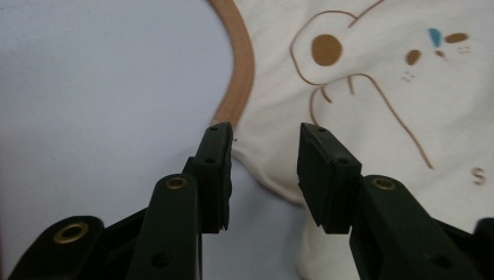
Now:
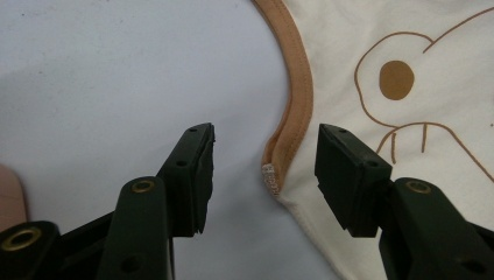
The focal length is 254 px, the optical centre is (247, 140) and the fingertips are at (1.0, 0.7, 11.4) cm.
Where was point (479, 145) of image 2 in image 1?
[394, 94]
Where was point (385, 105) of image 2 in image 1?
[317, 70]
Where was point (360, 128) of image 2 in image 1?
[297, 90]
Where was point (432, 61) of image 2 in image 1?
[357, 34]
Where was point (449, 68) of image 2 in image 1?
[371, 38]
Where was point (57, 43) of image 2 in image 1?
[30, 30]
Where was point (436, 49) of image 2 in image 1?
[359, 24]
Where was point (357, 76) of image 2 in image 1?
[292, 49]
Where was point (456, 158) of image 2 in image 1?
[375, 102]
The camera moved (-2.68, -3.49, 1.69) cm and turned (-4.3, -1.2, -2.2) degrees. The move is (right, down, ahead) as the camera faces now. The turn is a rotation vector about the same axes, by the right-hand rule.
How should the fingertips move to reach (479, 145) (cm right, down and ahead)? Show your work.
Match in image 1: (394, 94)
Lens distortion: small
With the camera's turn undone = (394, 94) rotated by (4.3, 1.2, 2.2) degrees = (406, 79)
Shift in x = 406 - 479 = -73 px
Pixels from centre = 406 - 247 = 159 px
Depth = (focal length * move right - pixels from centre * move ahead) / shift = (254 * (-2.68) - 159 * 1.69) / (-73) = (-680.72 - 268.71) / (-73) = -949.43 / (-73) = 13.0 cm
Right of the camera = (x - centre x) * depth / focal length = (479 - 247) * 13.0 / 254 = 11.9 cm
Down from the camera = (y - centre y) * depth / focal length = (145 - 140) * 13.0 / 254 = 0.3 cm
Offset = (right, down, depth) - fingertips = (11.9, 0.3, 13.0) - (1.0, 0.7, 11.4) = (10.9, -0.4, 1.6) cm
If I closed now, would that point be between the fingertips? no
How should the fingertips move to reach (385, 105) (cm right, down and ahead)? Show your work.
Match in image 1: (317, 70)
Lens distortion: small
With the camera's turn undone = (317, 70) rotated by (4.3, 1.2, 2.2) degrees = (328, 51)
Shift in x = 328 - 385 = -57 px
Pixels from centre = 328 - 247 = 81 px
Depth = (focal length * move right - pixels from centre * move ahead) / shift = (254 * (-2.68) - 81 * 1.69) / (-57) = (-680.72 - 136.89) / (-57) = -817.61 / (-57) = 14.3 cm
Right of the camera = (x - centre x) * depth / focal length = (385 - 247) * 14.3 / 254 = 7.8 cm
Down from the camera = (y - centre y) * depth / focal length = (105 - 140) * 14.3 / 254 = -2.0 cm
Offset = (right, down, depth) - fingertips = (7.8, -2.0, 14.3) - (1.0, 0.7, 11.4) = (6.8, -2.7, 2.9) cm
If I closed now, would that point be between the fingertips? no
